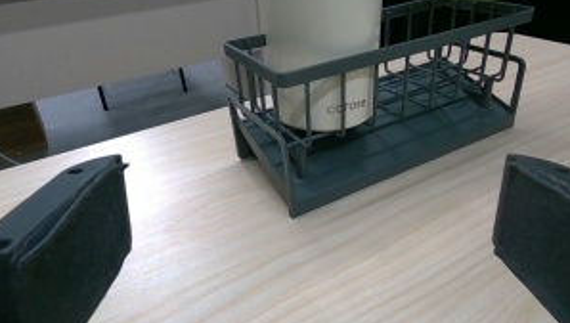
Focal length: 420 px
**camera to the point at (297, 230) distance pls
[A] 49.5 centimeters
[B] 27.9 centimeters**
B

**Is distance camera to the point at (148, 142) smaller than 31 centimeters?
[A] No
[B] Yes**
A

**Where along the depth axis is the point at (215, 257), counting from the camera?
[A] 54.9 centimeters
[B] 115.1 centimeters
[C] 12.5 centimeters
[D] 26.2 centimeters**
D

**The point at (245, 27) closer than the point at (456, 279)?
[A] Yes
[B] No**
B

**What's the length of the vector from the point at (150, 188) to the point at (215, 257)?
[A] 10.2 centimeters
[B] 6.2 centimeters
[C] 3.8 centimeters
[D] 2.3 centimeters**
A

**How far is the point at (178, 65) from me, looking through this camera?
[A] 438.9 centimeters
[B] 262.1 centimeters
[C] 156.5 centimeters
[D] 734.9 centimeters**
C

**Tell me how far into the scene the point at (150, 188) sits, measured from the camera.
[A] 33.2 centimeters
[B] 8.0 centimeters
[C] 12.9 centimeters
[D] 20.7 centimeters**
A

